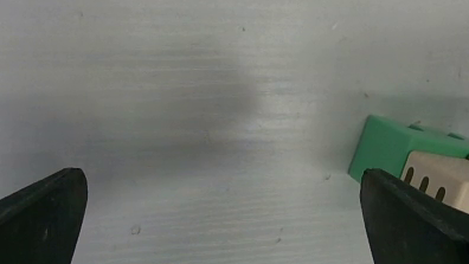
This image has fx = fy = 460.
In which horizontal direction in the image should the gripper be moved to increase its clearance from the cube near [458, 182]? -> left
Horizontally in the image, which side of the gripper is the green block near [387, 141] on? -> right
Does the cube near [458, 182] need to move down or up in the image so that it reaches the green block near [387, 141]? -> up
